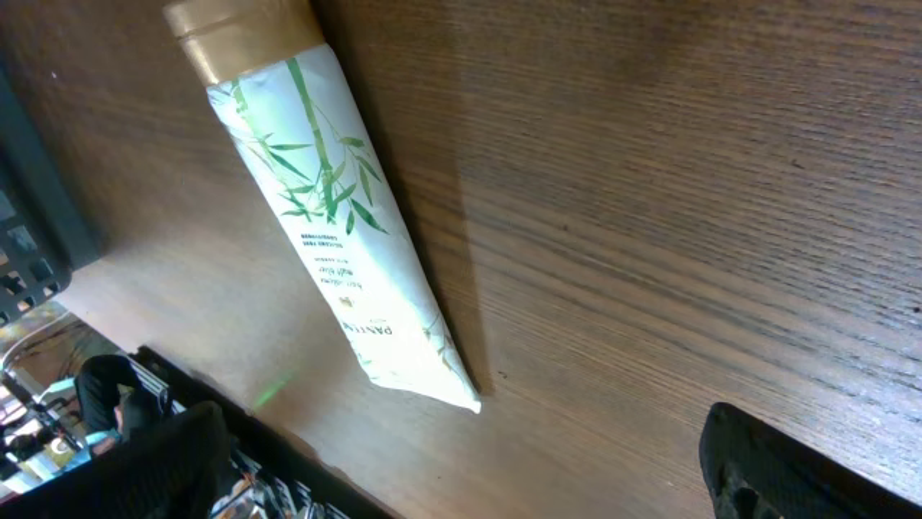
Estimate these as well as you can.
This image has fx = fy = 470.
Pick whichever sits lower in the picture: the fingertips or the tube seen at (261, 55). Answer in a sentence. The fingertips are lower in the picture.
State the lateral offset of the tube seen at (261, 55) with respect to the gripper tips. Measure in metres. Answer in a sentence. For the fingers to line up with the tube seen at (261, 55), the hand should shift 0.066 metres to the left.
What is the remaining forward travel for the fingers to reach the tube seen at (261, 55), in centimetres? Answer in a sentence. Looking down the gripper's axis, the fingertips are behind the tube seen at (261, 55) by 9.7 centimetres.
